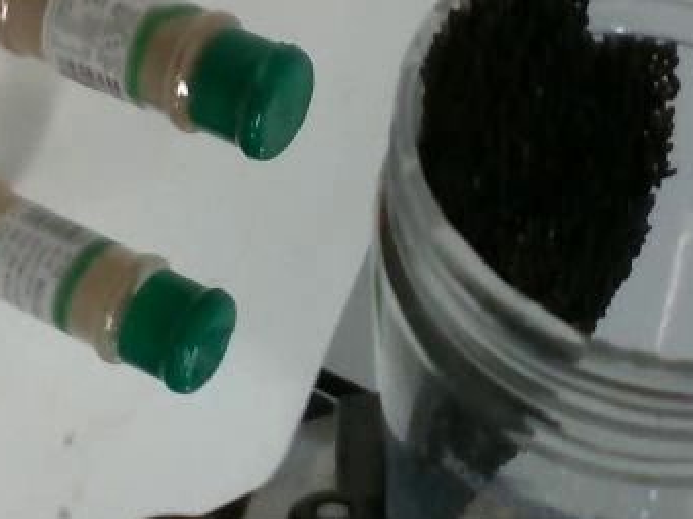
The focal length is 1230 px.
The z-distance from the camera to the spot at pixel (125, 250) is 15.8 in.
The estimated depth of the spot at pixel (93, 401) from the camera is 22.1 in.
Of the spot at pixel (19, 391) and the spot at pixel (295, 295), the one farther from the camera is the spot at pixel (295, 295).
Depth-wise, of the spot at pixel (11, 485) and the spot at pixel (256, 52), the nearer is the spot at pixel (256, 52).
The spot at pixel (125, 250) and the spot at pixel (93, 401) sit about 7.0 in from each other.
From where the picture was taken, the spot at pixel (260, 154) is about 14.5 in away.
